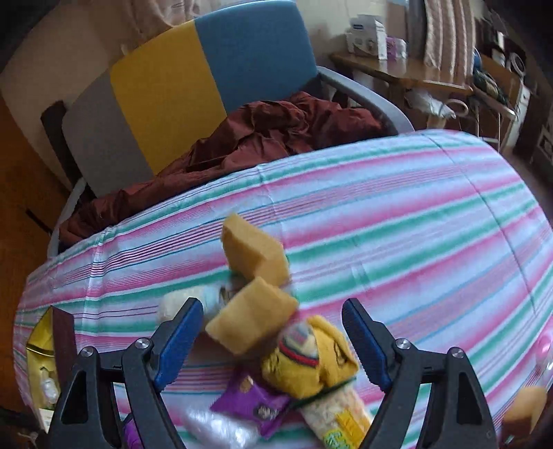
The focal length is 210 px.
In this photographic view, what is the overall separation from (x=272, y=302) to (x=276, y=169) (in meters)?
0.219

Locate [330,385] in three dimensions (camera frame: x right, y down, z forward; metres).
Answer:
(0.046, 0.115, 0.136)

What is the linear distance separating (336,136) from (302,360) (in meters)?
0.441

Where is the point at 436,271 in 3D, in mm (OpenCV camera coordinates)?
(179, 34, 179)

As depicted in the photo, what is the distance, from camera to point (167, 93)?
1.826 ft

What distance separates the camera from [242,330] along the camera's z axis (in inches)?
5.83

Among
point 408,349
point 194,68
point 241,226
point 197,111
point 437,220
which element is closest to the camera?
point 408,349

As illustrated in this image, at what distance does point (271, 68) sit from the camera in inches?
22.09

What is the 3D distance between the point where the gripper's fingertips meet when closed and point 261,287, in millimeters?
31

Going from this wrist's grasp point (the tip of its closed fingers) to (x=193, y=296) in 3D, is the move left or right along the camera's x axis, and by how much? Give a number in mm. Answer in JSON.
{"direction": "left", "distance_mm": 70}

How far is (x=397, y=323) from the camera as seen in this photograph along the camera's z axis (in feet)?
0.547

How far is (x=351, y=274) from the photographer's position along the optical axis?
20.5 centimetres

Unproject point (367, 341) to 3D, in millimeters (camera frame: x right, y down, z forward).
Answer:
(41, 43, 78)

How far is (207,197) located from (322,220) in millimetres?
176

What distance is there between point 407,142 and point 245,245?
0.338 metres

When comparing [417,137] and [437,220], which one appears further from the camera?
[417,137]

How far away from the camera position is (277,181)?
0.294m

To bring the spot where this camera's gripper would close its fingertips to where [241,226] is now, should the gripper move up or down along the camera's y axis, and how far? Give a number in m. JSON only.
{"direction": "up", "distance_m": 0.048}

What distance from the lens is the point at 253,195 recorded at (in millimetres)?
289

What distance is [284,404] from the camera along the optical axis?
13.6 cm

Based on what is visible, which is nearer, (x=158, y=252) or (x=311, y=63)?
(x=158, y=252)

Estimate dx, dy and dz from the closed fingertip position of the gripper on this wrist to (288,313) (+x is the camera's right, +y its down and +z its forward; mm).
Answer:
(12, 20, 29)

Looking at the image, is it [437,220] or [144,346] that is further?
[437,220]

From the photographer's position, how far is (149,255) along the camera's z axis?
0.898ft

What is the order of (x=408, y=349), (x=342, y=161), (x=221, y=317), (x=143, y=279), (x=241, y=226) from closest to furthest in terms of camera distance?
(x=408, y=349) < (x=221, y=317) < (x=241, y=226) < (x=143, y=279) < (x=342, y=161)

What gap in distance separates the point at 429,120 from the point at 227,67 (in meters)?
0.766

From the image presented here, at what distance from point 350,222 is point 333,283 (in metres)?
0.078
